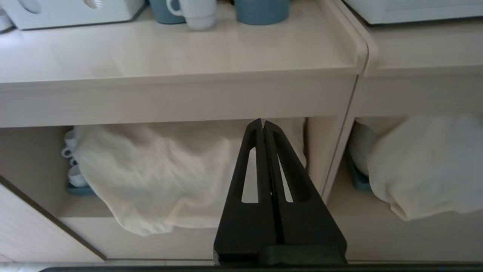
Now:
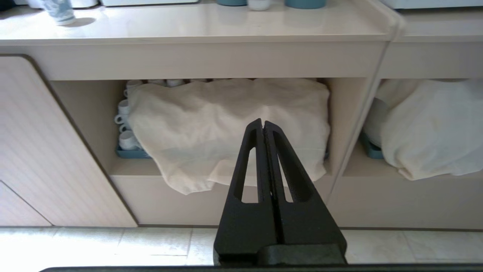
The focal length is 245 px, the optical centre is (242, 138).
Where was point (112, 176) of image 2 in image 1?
[61, 218]
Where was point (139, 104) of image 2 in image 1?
[85, 136]
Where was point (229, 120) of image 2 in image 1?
[184, 156]
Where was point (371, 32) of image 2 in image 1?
[334, 64]
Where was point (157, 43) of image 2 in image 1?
[55, 87]
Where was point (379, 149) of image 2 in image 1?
[367, 180]
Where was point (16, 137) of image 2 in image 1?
out of view
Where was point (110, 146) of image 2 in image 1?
[57, 184]
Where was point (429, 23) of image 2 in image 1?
[417, 45]
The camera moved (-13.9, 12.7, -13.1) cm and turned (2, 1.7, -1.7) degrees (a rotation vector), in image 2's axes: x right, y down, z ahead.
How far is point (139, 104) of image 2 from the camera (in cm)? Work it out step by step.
Match in image 1: (85, 136)
Lens distortion: small
With the camera's turn undone = (85, 136) rotated by (-2, -1.7, 1.7) degrees = (75, 140)
Parallax in x = 75 − 139 = -64 px
Pixels from centre = 75 − 242 = -167 px
Depth = (focal length × move right − pixels from centre × move ahead) ÷ parallax = (245 × (-13.9) − (-167) × (-13.1)) ÷ (-64) = (-3405.5 − 2187.7) ÷ (-64) = -5593.2 ÷ (-64) = 87.4 cm
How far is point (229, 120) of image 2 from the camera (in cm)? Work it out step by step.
Match in image 1: (184, 156)
Lens distortion: small
With the camera's turn undone = (184, 156) rotated by (-2, -1.7, 1.7) degrees = (175, 163)
Parallax in x = 175 − 229 = -54 px
Pixels from centre = 175 − 242 = -67 px
Depth = (focal length × move right − pixels from centre × move ahead) ÷ parallax = (245 × (-13.9) − (-67) × (-13.1)) ÷ (-54) = (-3405.5 − 877.7) ÷ (-54) = -4283.2 ÷ (-54) = 79.3 cm
